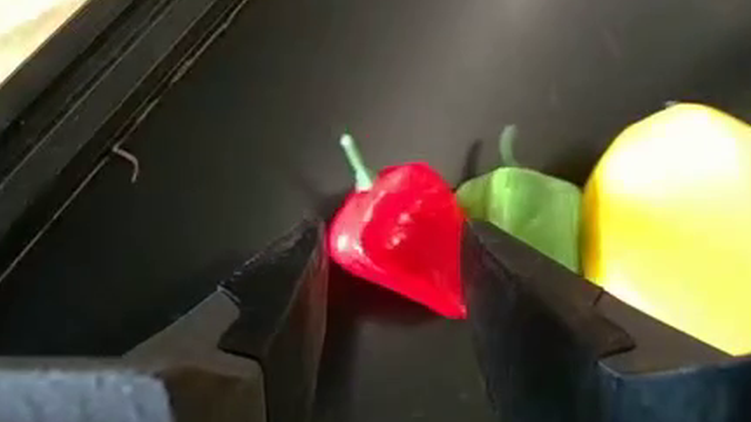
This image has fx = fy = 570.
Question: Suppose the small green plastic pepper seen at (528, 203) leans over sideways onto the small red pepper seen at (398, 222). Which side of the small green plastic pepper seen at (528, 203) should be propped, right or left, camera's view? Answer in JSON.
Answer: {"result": "left"}

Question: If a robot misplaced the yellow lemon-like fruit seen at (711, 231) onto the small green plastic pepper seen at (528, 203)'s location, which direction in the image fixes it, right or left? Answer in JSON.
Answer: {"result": "right"}

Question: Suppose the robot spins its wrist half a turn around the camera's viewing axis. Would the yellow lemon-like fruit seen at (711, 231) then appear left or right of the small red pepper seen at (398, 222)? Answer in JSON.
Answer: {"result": "left"}

